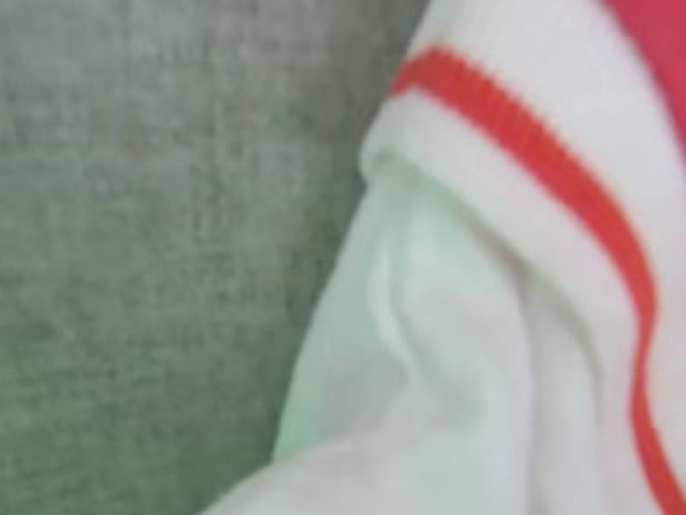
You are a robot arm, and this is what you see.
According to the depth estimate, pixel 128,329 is 8.5cm from the camera.
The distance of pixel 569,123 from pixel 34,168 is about 5.0cm.
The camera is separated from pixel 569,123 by 8.4cm.
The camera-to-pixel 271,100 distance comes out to 8.7cm.
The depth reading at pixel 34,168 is 7.6cm.
